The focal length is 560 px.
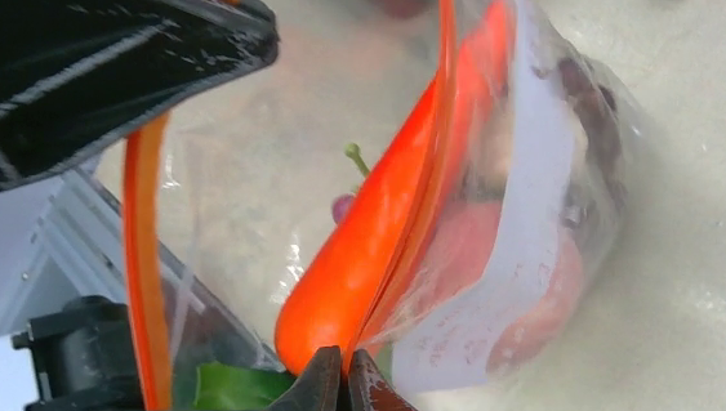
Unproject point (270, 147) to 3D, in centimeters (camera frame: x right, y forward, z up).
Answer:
(-8.1, 48.3, 5.0)

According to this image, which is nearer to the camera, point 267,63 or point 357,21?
point 267,63

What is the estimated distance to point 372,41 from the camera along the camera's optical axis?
45.2cm

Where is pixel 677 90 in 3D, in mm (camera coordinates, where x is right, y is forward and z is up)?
(187, 336, 68)

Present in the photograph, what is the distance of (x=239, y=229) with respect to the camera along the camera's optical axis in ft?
1.583

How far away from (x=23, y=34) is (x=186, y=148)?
0.417 m

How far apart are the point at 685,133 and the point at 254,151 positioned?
326mm

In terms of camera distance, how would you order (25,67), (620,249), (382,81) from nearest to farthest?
(25,67), (620,249), (382,81)

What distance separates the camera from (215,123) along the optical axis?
0.521 metres

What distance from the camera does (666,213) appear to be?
32.6 centimetres

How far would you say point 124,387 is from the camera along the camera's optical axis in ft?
1.129

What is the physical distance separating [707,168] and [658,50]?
0.079 m

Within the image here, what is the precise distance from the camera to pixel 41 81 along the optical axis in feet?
0.434

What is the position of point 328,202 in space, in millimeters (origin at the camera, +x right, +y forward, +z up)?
(-28, 444, 2)

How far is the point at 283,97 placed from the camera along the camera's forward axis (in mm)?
486

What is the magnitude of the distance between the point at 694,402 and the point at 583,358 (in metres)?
0.060

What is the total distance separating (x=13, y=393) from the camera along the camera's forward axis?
0.324 metres

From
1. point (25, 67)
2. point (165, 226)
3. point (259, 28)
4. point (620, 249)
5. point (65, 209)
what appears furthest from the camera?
point (65, 209)

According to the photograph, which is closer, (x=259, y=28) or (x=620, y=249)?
(x=259, y=28)

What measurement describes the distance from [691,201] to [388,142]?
204 millimetres

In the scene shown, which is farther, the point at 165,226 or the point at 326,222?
the point at 165,226

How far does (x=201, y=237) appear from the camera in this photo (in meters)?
0.503

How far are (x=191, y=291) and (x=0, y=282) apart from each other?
0.292 meters
